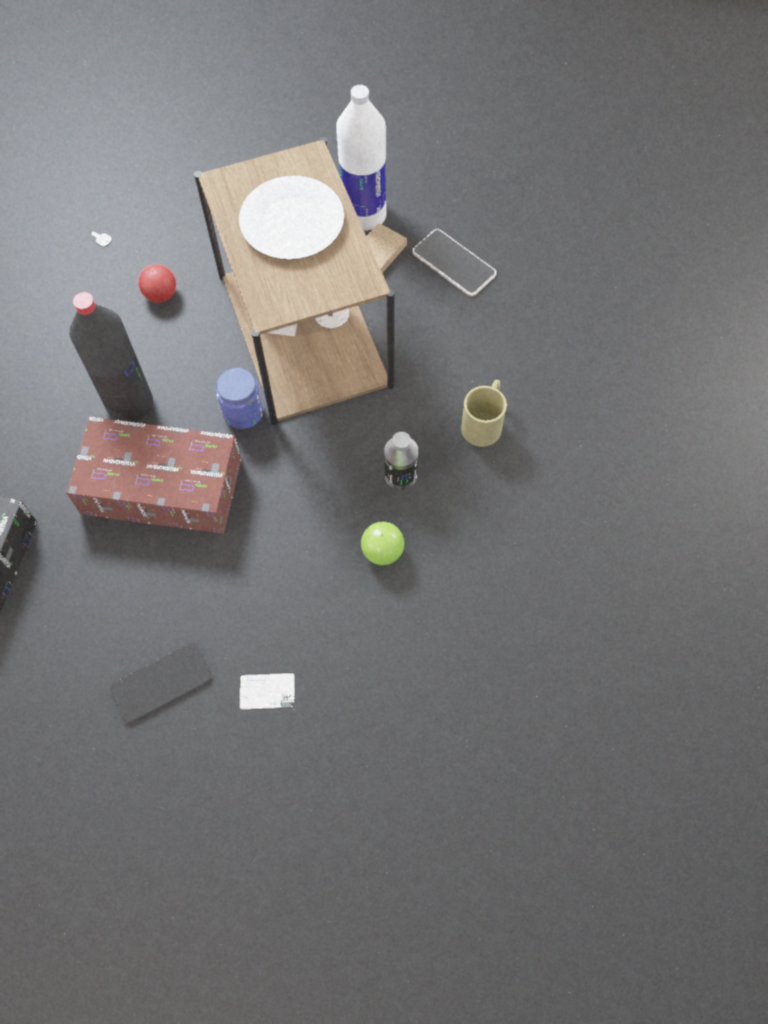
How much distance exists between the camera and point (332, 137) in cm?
214.8

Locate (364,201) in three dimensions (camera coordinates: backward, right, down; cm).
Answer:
(-196.9, -3.8, -59.9)

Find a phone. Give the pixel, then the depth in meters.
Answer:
[454, 262], 2.000 meters

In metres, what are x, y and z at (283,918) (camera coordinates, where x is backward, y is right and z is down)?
(-1.513, -0.149, 0.602)

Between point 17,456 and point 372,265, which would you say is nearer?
point 372,265

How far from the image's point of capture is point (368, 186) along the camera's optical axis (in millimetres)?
1934

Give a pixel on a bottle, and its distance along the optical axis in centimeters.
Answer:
[401, 461], 171.8 centimeters

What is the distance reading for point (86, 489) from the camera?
171.2 centimetres

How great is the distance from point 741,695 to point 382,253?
3.439 feet

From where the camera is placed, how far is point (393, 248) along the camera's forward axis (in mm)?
2000

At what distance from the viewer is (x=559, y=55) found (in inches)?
88.28

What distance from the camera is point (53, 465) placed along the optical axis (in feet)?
6.003

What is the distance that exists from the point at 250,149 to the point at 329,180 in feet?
1.592

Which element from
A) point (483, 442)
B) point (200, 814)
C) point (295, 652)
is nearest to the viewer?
point (200, 814)

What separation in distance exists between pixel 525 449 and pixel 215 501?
560 mm

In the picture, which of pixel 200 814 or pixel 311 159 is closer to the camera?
pixel 200 814

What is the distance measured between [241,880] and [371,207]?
1.248 meters

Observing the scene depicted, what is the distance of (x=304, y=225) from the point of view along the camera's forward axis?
5.539ft

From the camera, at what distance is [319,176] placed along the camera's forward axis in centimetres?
173.7
